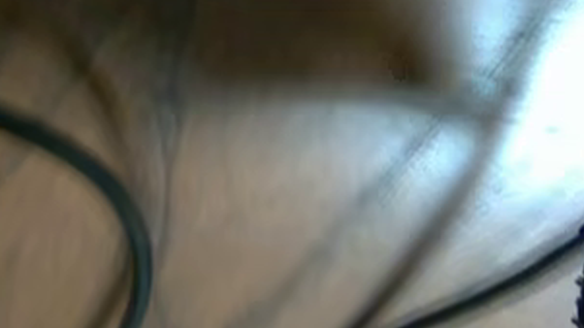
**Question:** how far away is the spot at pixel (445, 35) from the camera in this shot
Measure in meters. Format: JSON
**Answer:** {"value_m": 0.117}

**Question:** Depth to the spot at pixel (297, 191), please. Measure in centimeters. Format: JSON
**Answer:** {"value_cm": 13.4}

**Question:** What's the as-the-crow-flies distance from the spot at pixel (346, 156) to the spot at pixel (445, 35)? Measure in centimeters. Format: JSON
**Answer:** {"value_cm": 3.1}

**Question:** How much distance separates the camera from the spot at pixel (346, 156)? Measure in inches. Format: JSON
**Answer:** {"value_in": 5.1}

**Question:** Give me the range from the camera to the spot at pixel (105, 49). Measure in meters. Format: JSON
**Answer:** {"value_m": 0.119}

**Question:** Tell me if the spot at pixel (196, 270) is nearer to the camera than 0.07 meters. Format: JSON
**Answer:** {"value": false}

